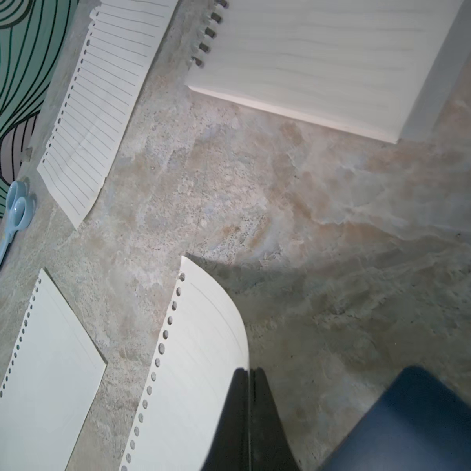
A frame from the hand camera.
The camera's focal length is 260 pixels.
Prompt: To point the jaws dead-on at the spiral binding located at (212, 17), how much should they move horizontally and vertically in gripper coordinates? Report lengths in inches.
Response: 0.9 in to the left / 5.2 in up

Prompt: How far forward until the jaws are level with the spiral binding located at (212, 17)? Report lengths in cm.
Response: Around 16.9 cm

